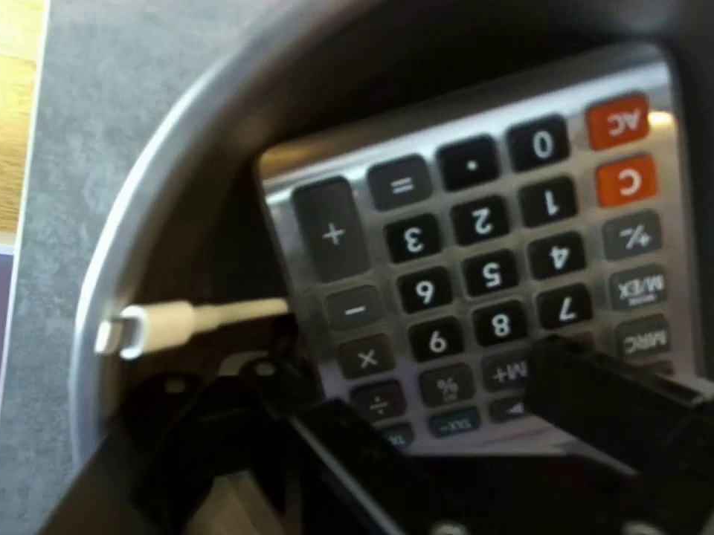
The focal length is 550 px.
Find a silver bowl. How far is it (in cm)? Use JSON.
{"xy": [132, 201], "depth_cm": 10.2}
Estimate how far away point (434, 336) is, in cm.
13.8
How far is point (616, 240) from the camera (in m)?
0.133
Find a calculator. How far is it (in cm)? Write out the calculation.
Pixel: (466, 249)
Edge pixels: (307, 338), (686, 228)
Span in pixels = sqrt((686 - 307)**2 + (338 - 228)**2) = 395 px
True span ~ 9.7 cm
Depth = focal length * true span / span in pixels = 550 * 9.7 / 395 = 13.5 cm
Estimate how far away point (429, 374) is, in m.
0.141
